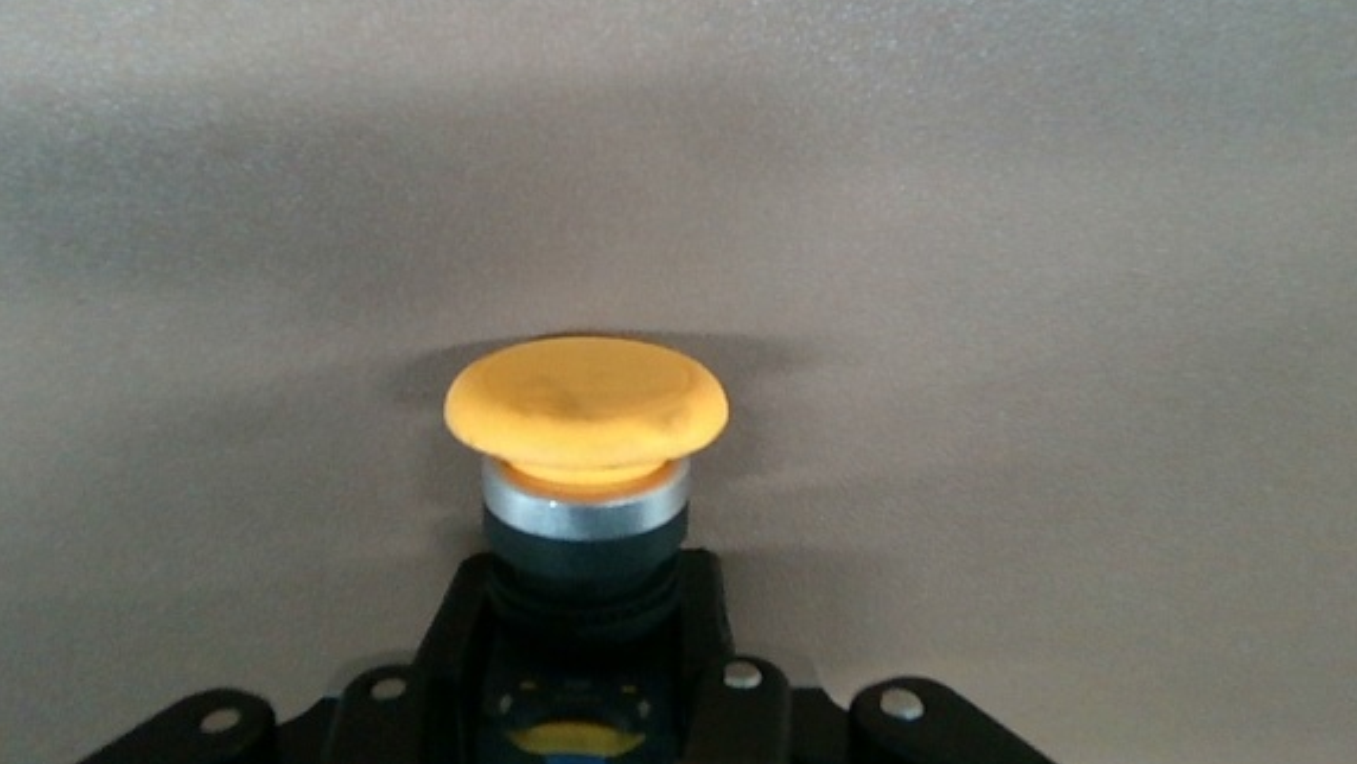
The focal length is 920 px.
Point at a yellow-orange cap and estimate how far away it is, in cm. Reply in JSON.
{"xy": [582, 411], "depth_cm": 12.4}
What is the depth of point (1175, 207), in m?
0.142
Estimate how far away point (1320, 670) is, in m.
0.161
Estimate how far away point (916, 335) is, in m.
0.147
